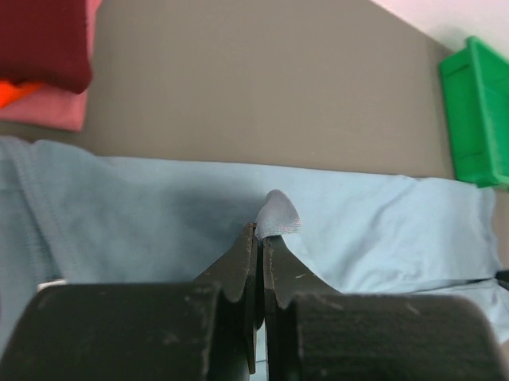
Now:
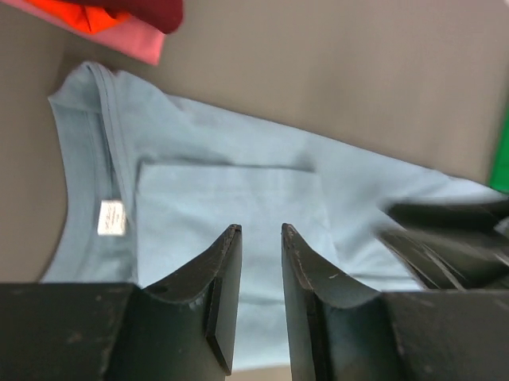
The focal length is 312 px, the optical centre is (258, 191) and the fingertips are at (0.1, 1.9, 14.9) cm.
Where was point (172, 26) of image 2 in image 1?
[83, 84]
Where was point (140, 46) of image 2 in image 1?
[58, 115]
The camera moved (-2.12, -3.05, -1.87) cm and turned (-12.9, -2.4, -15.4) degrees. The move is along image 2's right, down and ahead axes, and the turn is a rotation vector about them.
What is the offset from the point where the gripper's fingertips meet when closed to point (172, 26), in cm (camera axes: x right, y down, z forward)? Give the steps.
Match in image 1: (83, 84)
Lens distortion: small
With the camera's turn undone = (83, 84) rotated by (12.9, 2.4, 15.4) degrees = (126, -47)
Parallax in y = -47 - 26 = -73 px
Pixels from centre = -47 - 191 = -238 px
Depth = (focal length · move down - pixels from centre · move ahead) / parallax = (312 · (-3.05) - (-238) · (-1.87)) / (-73) = (-951.6 - 445.06) / (-73) = -1396.66 / (-73) = 19.1 cm
Right of the camera = (x - centre x) · depth / focal length = (172 - 258) · 19.1 / 312 = -5.3 cm
Down from the camera = (y - centre y) · depth / focal length = (26 - 191) · 19.1 / 312 = -10.1 cm
From the fingertips = (right, down, depth) - fingertips = (-5.3, -10.1, 19.1) - (0.1, 1.9, 14.9) = (-5.4, -12.0, 4.2) cm
Would closing now pinch that exact spot? no
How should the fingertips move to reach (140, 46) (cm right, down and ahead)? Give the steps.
Match in image 1: (58, 115)
Lens distortion: small
With the camera's turn undone = (58, 115) rotated by (12.9, 2.4, 15.4) degrees = (95, -16)
Parallax in y = -16 - 46 = -62 px
Pixels from centre = -16 - 191 = -207 px
Depth = (focal length · move down - pixels from centre · move ahead) / parallax = (312 · (-3.05) - (-207) · (-1.87)) / (-62) = (-951.6 - 387.09) / (-62) = -1338.69 / (-62) = 21.6 cm
Right of the camera ≈ -8.3 cm
Down from the camera ≈ -10.2 cm
From the fingertips = (right, down, depth) - fingertips = (-8.3, -10.2, 21.6) - (0.1, 1.9, 14.9) = (-8.4, -12.1, 6.7) cm
Would closing now pinch that exact spot? no
